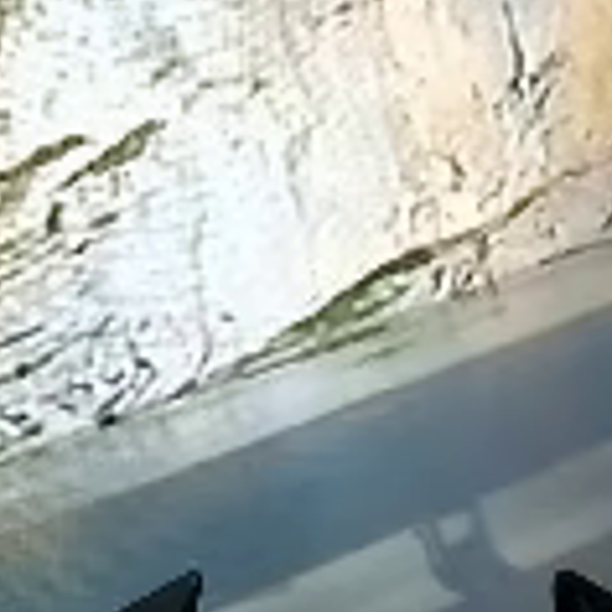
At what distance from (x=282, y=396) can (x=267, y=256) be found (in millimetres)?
29

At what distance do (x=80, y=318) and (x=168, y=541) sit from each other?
5.0 centimetres

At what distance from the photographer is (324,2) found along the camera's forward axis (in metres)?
0.256

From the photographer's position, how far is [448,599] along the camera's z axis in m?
0.272

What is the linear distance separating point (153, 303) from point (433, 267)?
60 mm

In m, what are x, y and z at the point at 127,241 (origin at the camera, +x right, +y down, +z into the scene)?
(-0.035, -0.013, 0.250)

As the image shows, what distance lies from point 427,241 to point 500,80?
1.46 inches

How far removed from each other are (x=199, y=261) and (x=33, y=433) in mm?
48

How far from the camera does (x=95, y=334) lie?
0.250m

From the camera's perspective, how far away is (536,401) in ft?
0.896

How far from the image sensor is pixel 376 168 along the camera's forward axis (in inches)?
10.26

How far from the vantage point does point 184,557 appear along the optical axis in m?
0.258

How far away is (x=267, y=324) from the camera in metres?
0.258

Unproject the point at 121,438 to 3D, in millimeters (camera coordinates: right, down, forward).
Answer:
(-37, 27, 253)

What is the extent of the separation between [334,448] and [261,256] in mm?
44

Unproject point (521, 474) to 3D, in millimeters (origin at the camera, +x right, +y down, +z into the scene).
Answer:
(48, 37, 274)

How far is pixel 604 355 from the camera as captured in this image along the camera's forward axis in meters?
0.276

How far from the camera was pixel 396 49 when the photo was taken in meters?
0.260
